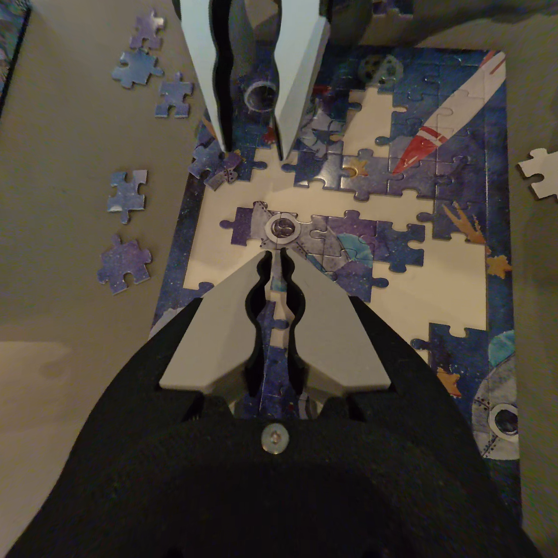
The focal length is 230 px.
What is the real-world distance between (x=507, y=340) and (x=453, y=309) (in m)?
0.032

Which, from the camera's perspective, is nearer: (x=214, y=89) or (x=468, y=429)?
(x=468, y=429)

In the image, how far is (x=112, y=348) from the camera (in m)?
0.149

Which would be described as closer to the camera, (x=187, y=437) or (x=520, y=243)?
(x=187, y=437)

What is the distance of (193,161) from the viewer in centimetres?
17.2

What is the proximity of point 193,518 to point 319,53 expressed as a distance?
0.576 feet

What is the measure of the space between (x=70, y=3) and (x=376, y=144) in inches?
11.94

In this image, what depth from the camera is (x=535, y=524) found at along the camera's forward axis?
11.8cm

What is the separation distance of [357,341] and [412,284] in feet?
0.294

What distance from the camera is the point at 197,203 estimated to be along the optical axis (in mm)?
166

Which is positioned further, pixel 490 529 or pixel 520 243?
pixel 520 243

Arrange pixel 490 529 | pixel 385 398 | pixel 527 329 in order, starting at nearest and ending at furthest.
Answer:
pixel 490 529 → pixel 385 398 → pixel 527 329

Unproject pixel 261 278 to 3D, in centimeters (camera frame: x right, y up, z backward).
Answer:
(-0.8, 0.0, -10.7)

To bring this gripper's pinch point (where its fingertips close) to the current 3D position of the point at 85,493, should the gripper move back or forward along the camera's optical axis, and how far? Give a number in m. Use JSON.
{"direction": "back", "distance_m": 0.108}

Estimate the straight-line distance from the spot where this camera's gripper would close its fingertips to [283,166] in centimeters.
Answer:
6.7

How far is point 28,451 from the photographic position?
0.140 m

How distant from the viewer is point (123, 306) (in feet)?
0.506

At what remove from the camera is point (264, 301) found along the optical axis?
0.119m

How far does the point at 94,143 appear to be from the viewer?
0.181 metres

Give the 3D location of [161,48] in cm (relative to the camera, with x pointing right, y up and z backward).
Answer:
(-9.8, 19.3, -19.5)

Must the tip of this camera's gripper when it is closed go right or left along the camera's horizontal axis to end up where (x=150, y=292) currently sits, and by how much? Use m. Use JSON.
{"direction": "left", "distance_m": 0.085}

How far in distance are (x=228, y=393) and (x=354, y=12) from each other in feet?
0.940

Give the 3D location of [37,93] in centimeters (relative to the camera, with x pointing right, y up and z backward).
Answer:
(-20.0, 15.3, -19.4)

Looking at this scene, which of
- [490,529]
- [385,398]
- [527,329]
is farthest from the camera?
[527,329]

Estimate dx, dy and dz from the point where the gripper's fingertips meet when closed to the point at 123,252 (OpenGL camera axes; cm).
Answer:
(-10.7, 0.3, -0.8)

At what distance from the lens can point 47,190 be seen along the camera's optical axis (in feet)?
0.575

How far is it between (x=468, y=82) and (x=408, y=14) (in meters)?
0.077
